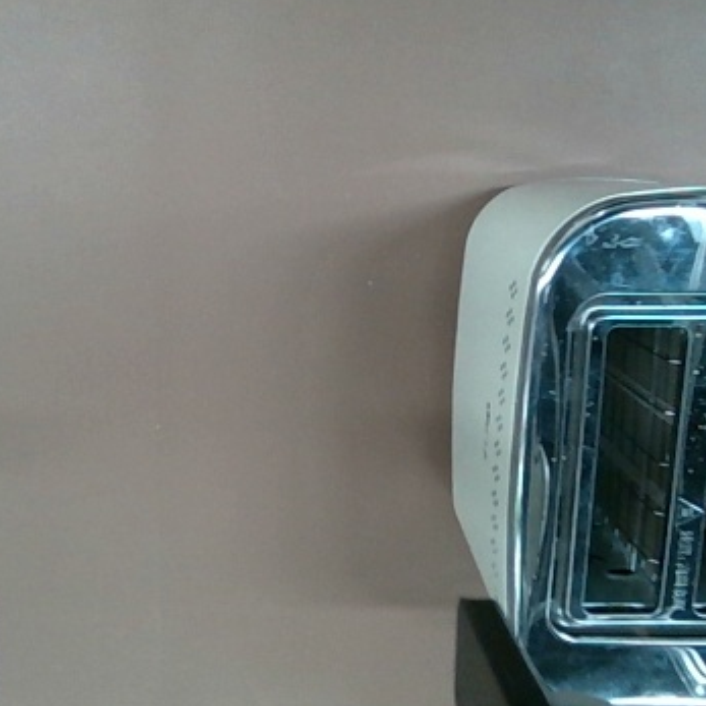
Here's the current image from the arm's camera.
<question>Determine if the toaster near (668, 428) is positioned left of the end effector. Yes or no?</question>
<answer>no</answer>
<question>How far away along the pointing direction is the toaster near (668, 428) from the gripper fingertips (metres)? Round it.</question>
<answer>0.19</answer>
